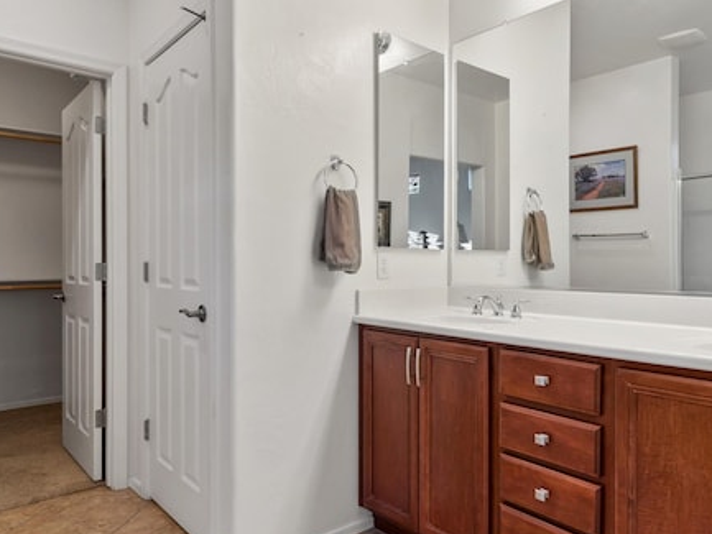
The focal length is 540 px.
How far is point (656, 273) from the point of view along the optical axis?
1822 millimetres

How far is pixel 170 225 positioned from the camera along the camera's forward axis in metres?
2.40

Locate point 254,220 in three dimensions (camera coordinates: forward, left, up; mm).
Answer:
(1934, 346, 159)

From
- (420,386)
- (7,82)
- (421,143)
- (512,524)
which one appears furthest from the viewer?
(7,82)

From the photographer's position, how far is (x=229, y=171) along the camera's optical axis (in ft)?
6.24

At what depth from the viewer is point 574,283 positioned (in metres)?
2.08

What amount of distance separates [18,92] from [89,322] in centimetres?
212

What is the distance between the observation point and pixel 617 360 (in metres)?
1.31

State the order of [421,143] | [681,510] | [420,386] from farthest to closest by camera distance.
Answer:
1. [421,143]
2. [420,386]
3. [681,510]

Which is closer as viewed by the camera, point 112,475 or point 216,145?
point 216,145

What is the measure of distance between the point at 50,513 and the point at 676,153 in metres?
2.92

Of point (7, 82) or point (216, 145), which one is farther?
point (7, 82)

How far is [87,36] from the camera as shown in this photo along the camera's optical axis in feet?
8.71

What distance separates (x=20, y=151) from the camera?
165 inches

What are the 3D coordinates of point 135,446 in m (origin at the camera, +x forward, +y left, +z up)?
(2.73, 1.05, -0.86)

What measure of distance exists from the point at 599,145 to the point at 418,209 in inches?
32.1

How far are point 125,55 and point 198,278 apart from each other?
1.30 meters

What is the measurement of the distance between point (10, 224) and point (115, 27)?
2096 millimetres

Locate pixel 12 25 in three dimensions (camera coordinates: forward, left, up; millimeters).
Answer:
(2477, 1436, 1019)

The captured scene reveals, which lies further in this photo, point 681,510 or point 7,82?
point 7,82

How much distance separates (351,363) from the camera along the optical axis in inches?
86.8

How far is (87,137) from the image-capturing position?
9.41 feet

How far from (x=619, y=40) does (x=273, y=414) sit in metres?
1.88
